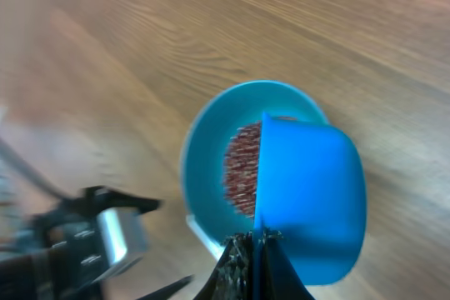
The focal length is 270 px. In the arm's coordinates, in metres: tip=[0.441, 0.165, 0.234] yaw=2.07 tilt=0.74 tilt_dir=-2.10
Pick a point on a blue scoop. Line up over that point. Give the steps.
Blue scoop: pixel (310, 191)
Where the gripper would land: (350, 214)
Gap right in the picture ≈ 0.017 m, after correcting for the viewing angle (in raw pixels, the point is left of the landing spot)
Gap up in the picture ≈ 0.020 m
Picture right, in the arm's axes = (cos(yaw), sin(yaw)) = (cos(2.07), sin(2.07)) = (-0.479, 0.878)
Picture up, in the arm's axes = (-sin(yaw), cos(yaw)) = (-0.878, -0.479)
Move = gap right · picture right + gap up · picture up = 0.017 · (-0.479, 0.878) + 0.020 · (-0.878, -0.479) = (-0.026, 0.005) m
Target = tip + move = (0.441, 0.165) + (-0.026, 0.005) = (0.415, 0.170) m
Distance to move = √((-0.026)² + 0.005²) = 0.026 m
Lined up already (within 0.02 m)? 0.026 ≥ 0.02, so no
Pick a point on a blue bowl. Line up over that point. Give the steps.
Blue bowl: pixel (234, 109)
Where the gripper would land: (350, 214)
Gap right in the picture ≈ -0.112 m
Gap up in the picture ≈ 0.117 m
Picture right, in the arm's axes = (cos(yaw), sin(yaw)) = (cos(2.07), sin(2.07)) = (-0.479, 0.878)
Picture up, in the arm's axes = (-sin(yaw), cos(yaw)) = (-0.878, -0.479)
Move = gap right · picture right + gap up · picture up = -0.112 · (-0.479, 0.878) + 0.117 · (-0.878, -0.479) = (-0.049, -0.154) m
Target = tip + move = (0.441, 0.165) + (-0.049, -0.154) = (0.392, 0.011) m
Distance to move = √((-0.049)² + (-0.154)²) = 0.162 m
Lined up already (within 0.02 m)? 0.162 ≥ 0.02, so no
